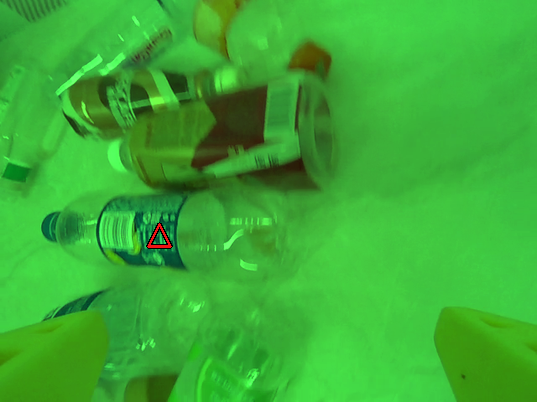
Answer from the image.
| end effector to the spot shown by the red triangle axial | 0.113 metres. |
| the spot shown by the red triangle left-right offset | Left: 0.070 metres. |
